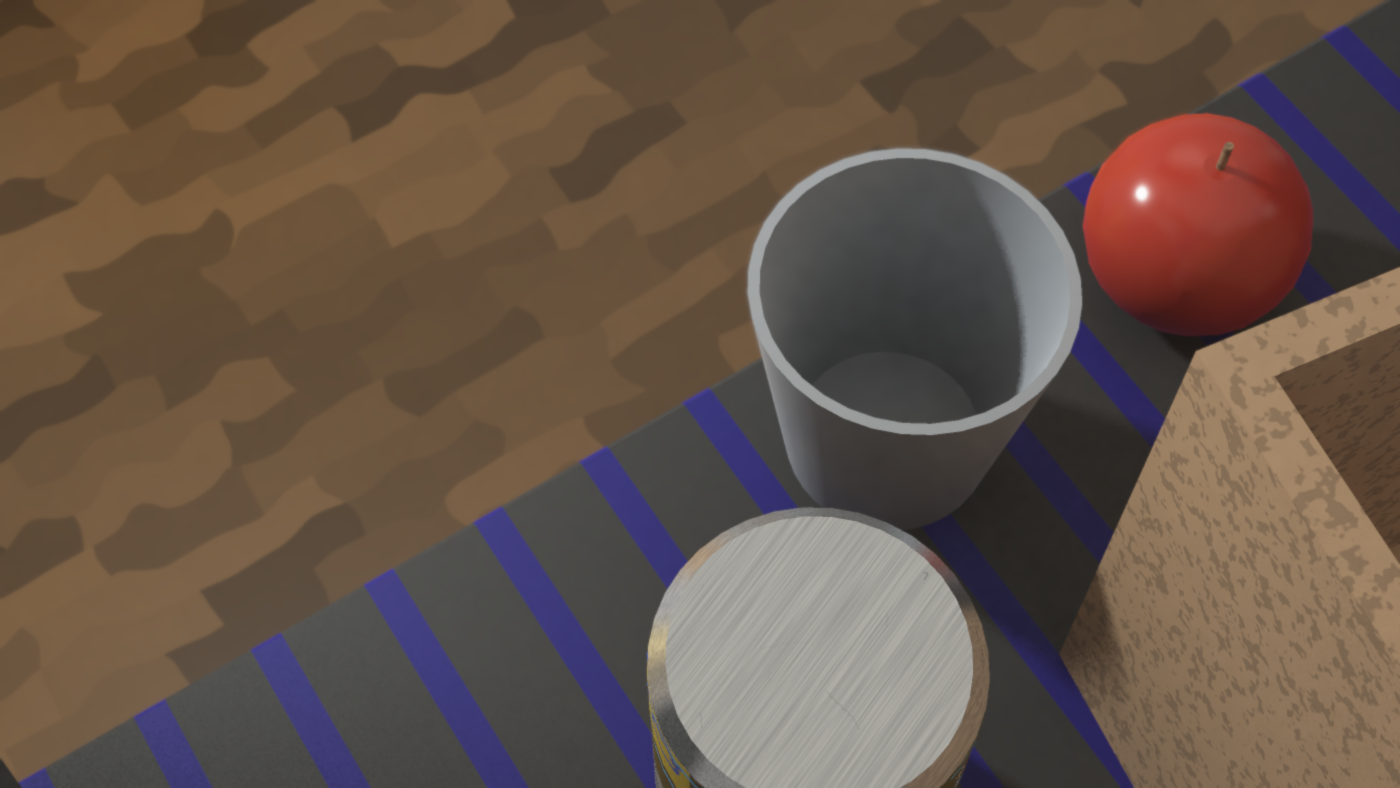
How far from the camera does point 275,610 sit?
148.3 cm

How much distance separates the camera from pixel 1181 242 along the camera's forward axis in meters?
0.536

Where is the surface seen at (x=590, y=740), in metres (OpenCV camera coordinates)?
(-0.029, 0.093, 0.524)

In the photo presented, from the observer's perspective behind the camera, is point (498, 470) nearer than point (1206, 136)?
No

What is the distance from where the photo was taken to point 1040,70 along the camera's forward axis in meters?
1.719

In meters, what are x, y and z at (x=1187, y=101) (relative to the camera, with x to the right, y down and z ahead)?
(0.425, -0.255, 1.703)

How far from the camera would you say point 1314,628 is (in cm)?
38.1

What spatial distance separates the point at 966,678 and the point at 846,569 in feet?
0.116

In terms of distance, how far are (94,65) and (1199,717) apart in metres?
1.474

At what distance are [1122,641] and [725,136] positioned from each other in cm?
123.9

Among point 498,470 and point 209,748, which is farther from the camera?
point 498,470

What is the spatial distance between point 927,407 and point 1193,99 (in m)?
1.223

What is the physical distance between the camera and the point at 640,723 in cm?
52.6

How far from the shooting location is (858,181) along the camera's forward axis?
1.684 ft

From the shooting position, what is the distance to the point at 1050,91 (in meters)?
1.709

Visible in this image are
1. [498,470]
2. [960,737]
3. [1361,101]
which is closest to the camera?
[960,737]

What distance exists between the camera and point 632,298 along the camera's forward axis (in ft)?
5.287

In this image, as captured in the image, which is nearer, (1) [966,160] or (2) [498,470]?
(1) [966,160]

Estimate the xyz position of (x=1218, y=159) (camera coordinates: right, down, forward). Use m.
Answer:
(0.143, -0.065, 0.540)

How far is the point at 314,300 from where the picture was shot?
1.612 m

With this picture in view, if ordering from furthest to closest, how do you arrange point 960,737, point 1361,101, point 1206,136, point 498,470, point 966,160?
point 498,470 → point 1361,101 → point 1206,136 → point 966,160 → point 960,737

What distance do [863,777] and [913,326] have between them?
0.618 ft
